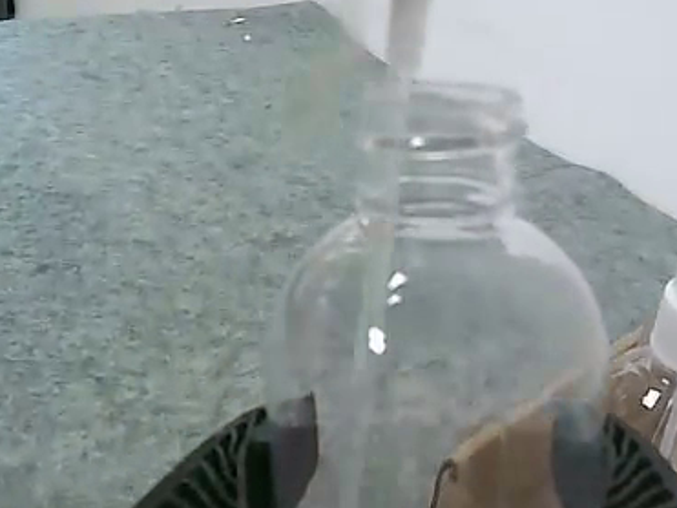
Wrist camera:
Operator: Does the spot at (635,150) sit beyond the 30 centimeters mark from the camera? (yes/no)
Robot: yes
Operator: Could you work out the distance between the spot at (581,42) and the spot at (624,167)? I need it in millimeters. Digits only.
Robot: 88
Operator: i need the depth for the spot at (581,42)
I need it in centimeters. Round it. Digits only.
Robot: 54
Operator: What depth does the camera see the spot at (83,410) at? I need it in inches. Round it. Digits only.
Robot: 12
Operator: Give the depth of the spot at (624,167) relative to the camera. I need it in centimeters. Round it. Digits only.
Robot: 54
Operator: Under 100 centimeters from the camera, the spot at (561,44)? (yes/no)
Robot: yes
